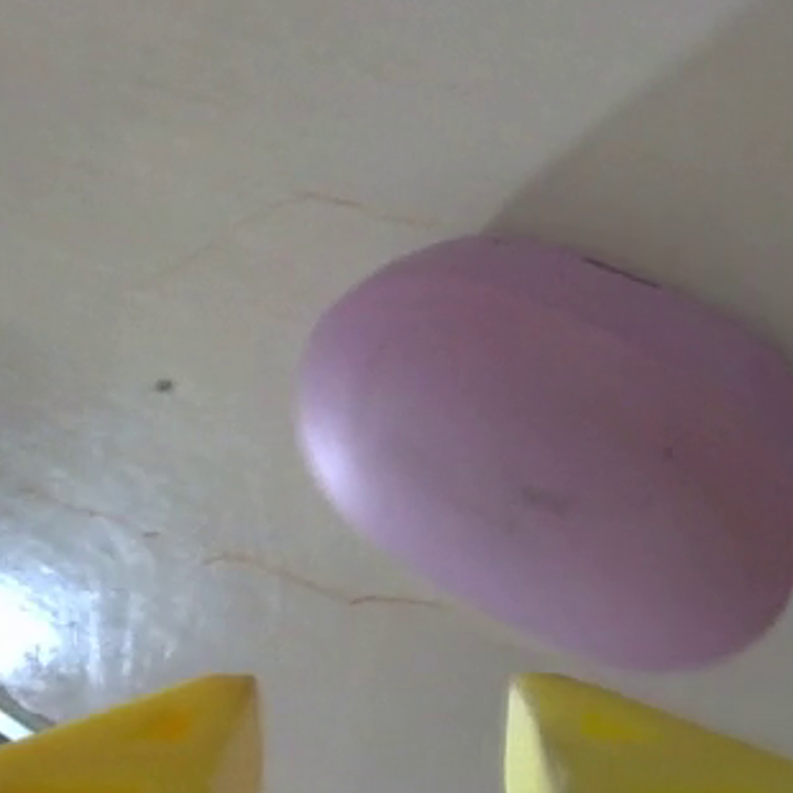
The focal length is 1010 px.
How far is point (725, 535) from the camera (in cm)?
10.1
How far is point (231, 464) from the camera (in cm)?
16.8
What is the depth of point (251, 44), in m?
0.14
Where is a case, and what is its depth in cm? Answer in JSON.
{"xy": [561, 451], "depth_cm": 10.6}
